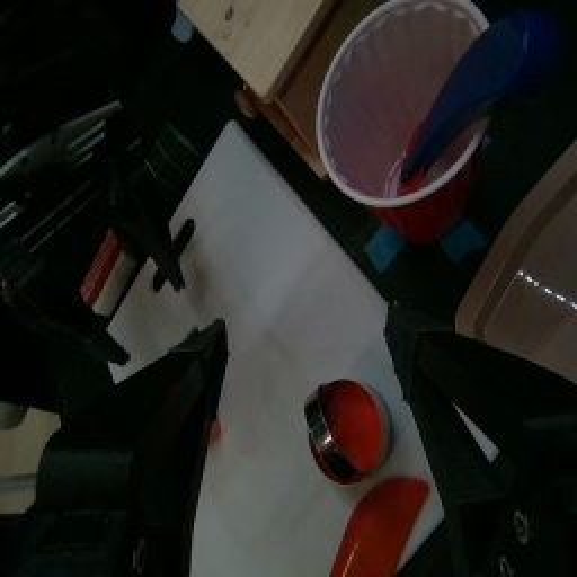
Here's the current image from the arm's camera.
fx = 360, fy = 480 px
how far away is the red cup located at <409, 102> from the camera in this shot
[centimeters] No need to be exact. 28cm
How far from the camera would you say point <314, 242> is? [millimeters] 368mm
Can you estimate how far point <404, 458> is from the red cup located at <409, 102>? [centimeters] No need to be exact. 21cm
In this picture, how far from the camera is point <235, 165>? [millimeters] 457mm
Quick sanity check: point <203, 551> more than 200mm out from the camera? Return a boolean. True
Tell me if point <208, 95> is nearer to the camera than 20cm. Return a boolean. False
